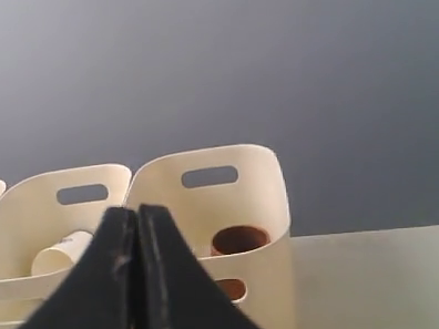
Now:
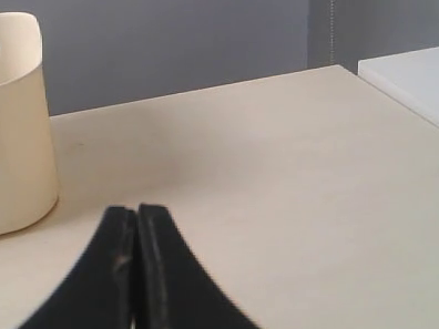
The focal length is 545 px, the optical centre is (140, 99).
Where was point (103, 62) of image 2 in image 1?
[327, 165]
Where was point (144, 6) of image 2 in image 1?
[373, 112]
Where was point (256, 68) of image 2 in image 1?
out of view
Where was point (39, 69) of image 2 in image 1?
[287, 229]
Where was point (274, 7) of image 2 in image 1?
out of view
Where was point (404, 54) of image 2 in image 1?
out of view
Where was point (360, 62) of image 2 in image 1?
out of view
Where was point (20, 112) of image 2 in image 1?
[271, 270]
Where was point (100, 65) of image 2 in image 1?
[323, 168]
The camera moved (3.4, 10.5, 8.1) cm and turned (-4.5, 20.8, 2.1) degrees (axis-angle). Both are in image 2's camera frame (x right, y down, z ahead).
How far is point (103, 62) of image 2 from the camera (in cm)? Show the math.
In image 1: (327, 165)
Lens distortion: small
With the camera's turn undone = (327, 165) rotated by (4.5, -20.8, -2.1) degrees = (123, 116)
Parallax in y = 116 - 62 = 54 px
Pixels from centre = 116 - 99 = 17 px
Depth = (focal length * move down - pixels from centre * move ahead) / parallax = (545 * 10.5 - 17 * 8.1) / 54 = (5722.5 - 137.7) / 54 = 5584.8 / 54 = 103.4 cm
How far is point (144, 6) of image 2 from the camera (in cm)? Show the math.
In image 1: (373, 112)
Lens distortion: small
With the camera's turn undone = (373, 112) rotated by (4.5, -20.8, -2.1) degrees = (162, 65)
Parallax in y = 65 - 6 = 59 px
Pixels from centre = 65 - 99 = -34 px
Depth = (focal length * move down - pixels from centre * move ahead) / parallax = (545 * 10.5 - (-34) * 8.1) / 59 = (5722.5 - (-275.4)) / 59 = 5997.9 / 59 = 101.7 cm
